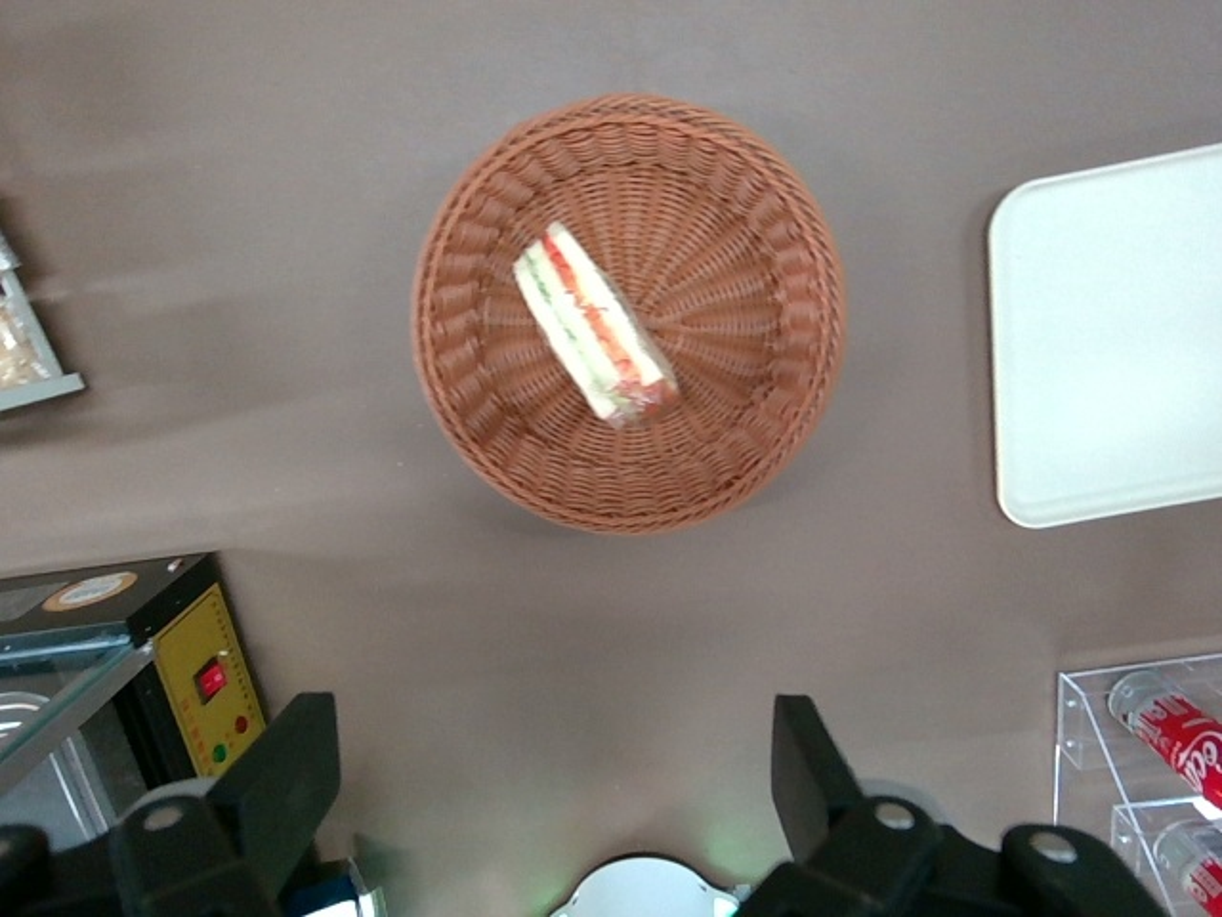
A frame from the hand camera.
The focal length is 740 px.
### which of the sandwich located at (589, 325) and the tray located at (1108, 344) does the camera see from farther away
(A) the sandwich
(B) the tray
B

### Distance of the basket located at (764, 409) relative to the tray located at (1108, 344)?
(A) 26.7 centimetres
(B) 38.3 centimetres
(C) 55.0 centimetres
A

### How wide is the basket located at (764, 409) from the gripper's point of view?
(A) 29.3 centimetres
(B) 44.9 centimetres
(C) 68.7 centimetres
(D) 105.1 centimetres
A

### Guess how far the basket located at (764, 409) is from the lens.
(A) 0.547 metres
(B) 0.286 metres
A

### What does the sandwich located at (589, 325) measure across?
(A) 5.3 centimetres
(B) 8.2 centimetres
A

